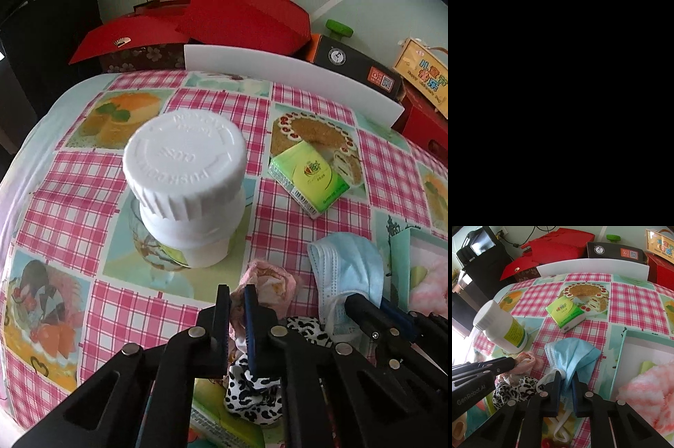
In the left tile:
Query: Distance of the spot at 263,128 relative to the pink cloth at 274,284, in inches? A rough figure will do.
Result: Around 6 in, point to point.
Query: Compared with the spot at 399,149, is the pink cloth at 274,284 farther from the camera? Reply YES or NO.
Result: NO
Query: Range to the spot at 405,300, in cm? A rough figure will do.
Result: Approximately 12 cm.
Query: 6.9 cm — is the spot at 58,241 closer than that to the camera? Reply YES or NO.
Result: NO
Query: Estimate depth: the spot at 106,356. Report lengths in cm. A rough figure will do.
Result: Estimated at 12 cm.
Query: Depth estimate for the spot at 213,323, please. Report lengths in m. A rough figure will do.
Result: It's 0.08 m away.
